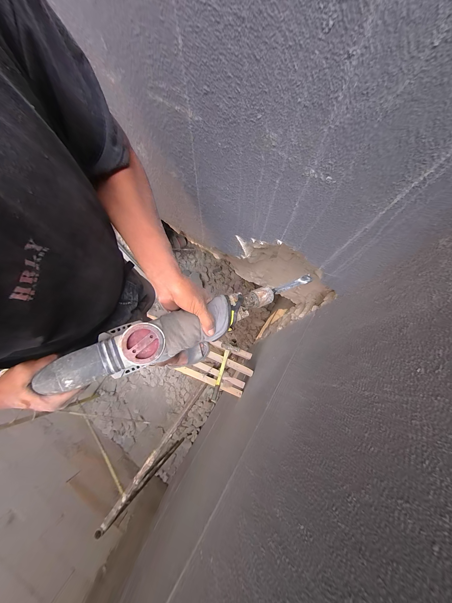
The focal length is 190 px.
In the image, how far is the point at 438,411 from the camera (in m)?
0.18

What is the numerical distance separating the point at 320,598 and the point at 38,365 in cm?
43.7

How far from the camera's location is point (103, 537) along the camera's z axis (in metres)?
1.76

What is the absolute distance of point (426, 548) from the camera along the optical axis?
5.43 inches

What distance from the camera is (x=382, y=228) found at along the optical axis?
335 millimetres

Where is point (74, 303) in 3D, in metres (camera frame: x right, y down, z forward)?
(-0.242, 0.002, 0.309)

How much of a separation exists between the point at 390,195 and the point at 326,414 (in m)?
0.36

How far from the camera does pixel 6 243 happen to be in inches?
7.25

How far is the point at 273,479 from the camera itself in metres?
0.37

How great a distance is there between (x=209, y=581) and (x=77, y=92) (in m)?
0.80

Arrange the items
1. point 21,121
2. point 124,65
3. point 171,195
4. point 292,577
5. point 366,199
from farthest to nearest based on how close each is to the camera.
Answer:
point 171,195, point 124,65, point 366,199, point 292,577, point 21,121

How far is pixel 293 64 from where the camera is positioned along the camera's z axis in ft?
0.76

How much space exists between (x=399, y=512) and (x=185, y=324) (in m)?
0.32

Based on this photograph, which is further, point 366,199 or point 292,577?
point 366,199

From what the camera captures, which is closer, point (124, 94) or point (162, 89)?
point (162, 89)

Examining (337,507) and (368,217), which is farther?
(368,217)

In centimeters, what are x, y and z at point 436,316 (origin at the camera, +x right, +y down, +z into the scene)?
(25.5, 1.9, 23.5)

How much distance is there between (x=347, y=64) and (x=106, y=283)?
1.466 ft

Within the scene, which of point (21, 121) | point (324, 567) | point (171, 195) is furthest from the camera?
point (171, 195)

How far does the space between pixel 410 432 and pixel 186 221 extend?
0.73 metres

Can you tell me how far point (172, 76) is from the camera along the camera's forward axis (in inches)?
12.63

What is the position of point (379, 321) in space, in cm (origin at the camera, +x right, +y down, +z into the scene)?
(26.3, 3.4, 33.3)

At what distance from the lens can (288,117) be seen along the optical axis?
0.911 feet
